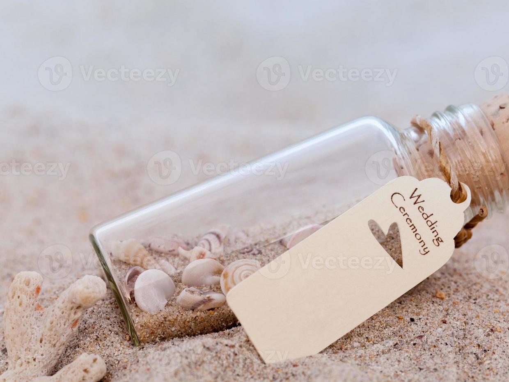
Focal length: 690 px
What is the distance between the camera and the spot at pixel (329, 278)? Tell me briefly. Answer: Its depth is about 16.0cm.
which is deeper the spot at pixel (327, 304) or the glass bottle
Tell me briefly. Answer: The glass bottle is deeper.
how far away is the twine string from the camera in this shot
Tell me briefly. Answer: That's 16.7cm.
